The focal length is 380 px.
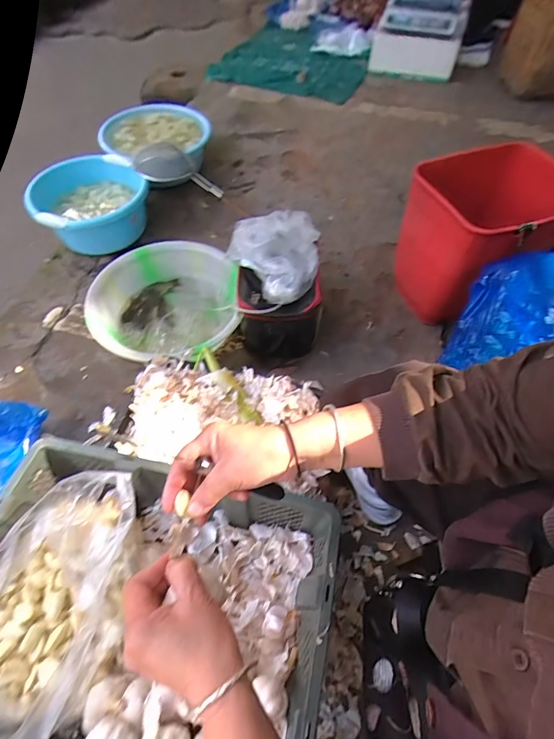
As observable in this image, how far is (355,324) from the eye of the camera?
3.455 feet

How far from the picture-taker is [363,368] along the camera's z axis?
3.181ft

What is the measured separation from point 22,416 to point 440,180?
4.085ft

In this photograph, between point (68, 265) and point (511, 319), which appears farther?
point (68, 265)

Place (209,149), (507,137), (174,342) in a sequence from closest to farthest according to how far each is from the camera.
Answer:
1. (174,342)
2. (209,149)
3. (507,137)

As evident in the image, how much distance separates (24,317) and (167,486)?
3.263 ft

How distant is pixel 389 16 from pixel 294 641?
283.3 cm

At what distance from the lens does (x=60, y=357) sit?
3.255 ft

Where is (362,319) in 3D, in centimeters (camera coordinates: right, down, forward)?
(24.3, -14.1, 106.7)

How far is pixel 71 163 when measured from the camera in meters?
1.161

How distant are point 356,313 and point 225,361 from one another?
0.392 metres

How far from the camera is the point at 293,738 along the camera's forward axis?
409mm

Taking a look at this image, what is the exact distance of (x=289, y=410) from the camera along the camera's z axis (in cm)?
72.3

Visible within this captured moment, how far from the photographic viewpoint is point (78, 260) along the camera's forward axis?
3.943 feet

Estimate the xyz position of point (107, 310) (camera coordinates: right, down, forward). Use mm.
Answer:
(-427, -150, 949)

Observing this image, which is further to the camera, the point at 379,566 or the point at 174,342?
the point at 174,342

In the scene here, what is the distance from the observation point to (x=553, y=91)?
177.4cm

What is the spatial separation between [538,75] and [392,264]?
1440 mm

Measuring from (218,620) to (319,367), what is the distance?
0.738 metres

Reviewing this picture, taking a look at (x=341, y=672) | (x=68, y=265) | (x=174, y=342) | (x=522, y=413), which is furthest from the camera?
(x=68, y=265)

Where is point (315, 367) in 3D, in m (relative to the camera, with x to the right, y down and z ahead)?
(0.100, -0.004, 0.982)

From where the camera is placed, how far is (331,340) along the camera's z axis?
1.014 meters
